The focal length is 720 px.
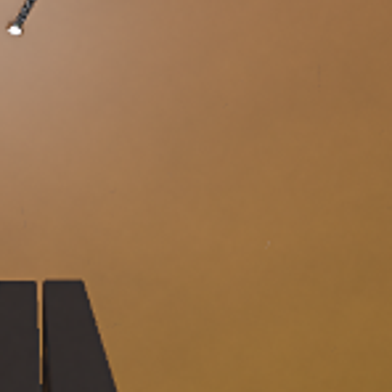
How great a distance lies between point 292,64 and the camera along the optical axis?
1.283 feet

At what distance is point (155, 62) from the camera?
0.373 metres

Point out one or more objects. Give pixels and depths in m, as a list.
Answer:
- bolt (30, 1): 0.339 m

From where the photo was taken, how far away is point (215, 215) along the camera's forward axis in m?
0.419

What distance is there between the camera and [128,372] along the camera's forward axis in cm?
45.1

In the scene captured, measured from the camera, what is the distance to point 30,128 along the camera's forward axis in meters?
0.372

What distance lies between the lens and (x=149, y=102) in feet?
1.252
